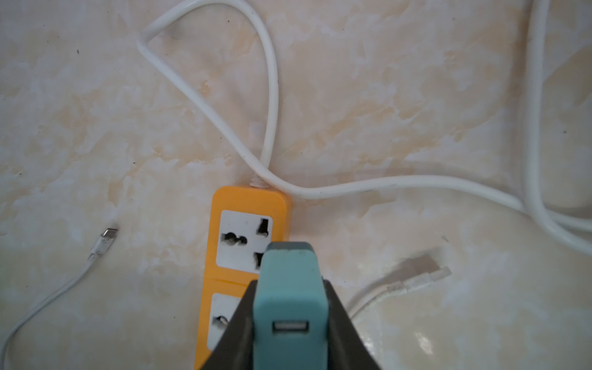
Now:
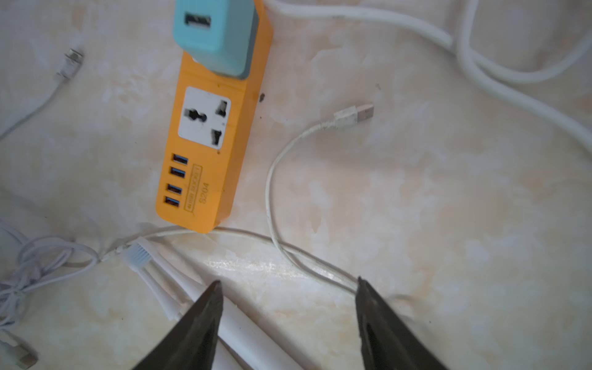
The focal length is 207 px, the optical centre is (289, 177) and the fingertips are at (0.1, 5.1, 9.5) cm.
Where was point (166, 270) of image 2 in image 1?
out of view
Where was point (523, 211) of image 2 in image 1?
out of view
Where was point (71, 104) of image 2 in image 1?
[103, 278]
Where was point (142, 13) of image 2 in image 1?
[179, 183]
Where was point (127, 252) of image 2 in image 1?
out of view
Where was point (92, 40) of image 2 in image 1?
[128, 213]
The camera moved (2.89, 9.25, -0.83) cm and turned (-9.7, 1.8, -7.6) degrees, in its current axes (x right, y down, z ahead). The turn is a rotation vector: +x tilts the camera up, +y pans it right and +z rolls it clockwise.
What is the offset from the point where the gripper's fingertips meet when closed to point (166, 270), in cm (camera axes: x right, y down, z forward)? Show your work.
In image 1: out of view, so can't triangulate
Depth by eye ≈ 18.6 cm
Right of the camera ≈ -11.0 cm
Down from the camera ≈ 7.8 cm
From the fingertips = (right, down, depth) - fingertips = (-11.0, 7.8, 18.6) - (0.1, 5.1, 9.5) = (-11.1, 2.7, 9.1) cm
If I closed now, would that point be between the fingertips? no
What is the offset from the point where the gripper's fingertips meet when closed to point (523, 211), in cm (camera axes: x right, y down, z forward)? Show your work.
In image 1: out of view, so can't triangulate
Depth by eye ≈ 15.6 cm
Right of the camera ≈ 17.7 cm
Down from the camera ≈ 2.4 cm
From the fingertips = (right, down, depth) - fingertips = (17.7, 2.4, 15.6) - (0.1, 5.1, 9.5) = (17.6, -2.7, 6.1) cm
If I closed now, would that point be between the fingertips? no
